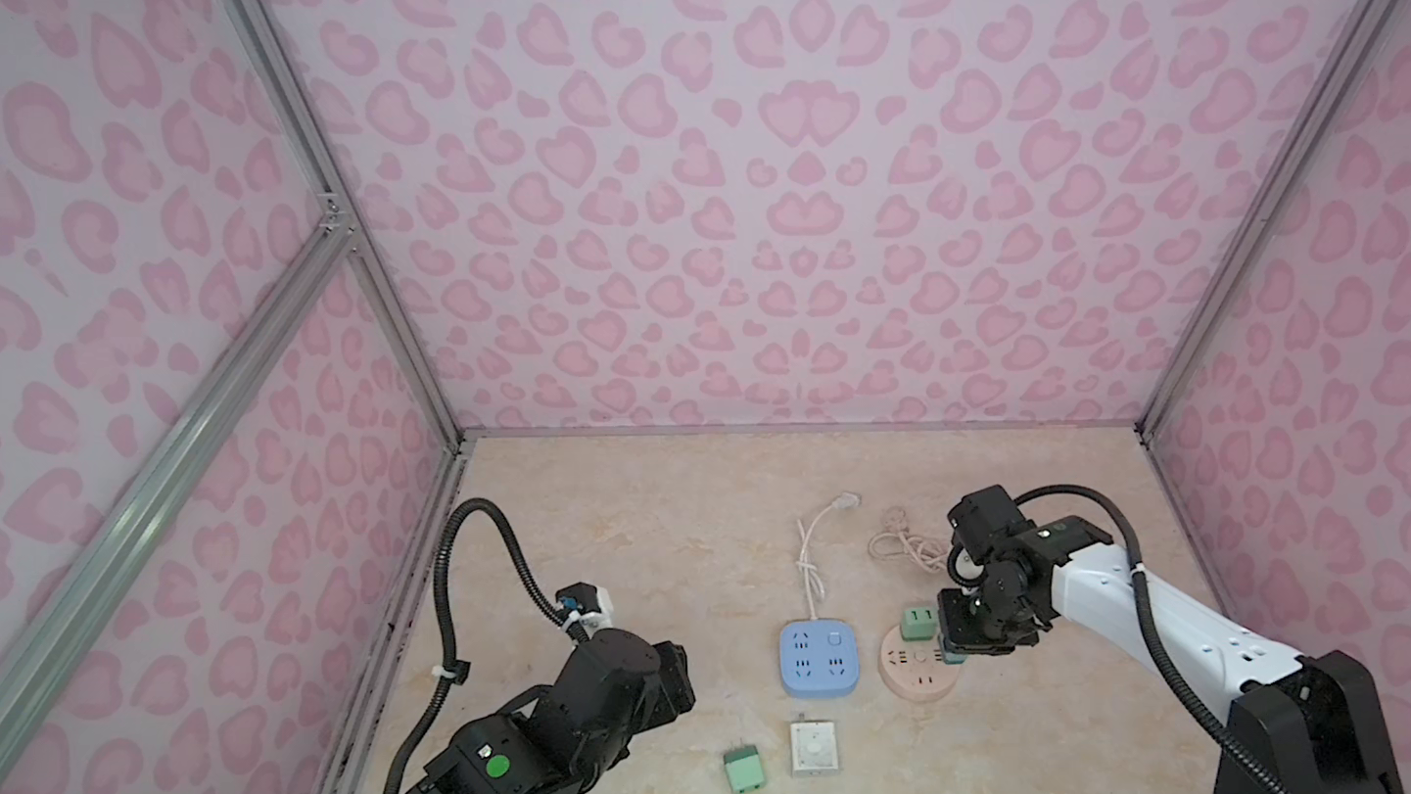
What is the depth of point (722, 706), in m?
0.927
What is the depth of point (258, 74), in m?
0.807
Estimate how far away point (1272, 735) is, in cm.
44.0
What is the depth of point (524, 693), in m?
0.559
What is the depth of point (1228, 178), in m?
0.942
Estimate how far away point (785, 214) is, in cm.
98.1
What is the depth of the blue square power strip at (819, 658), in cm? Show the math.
Edges: (779, 658), (859, 658)
Real size ≈ 10.1 cm
Size in pixels = 859 - 779 = 80 px
Focal length ≈ 730 px
Distance = focal length × real size / size in pixels = 730 × 10.1 / 80 = 92.2 cm
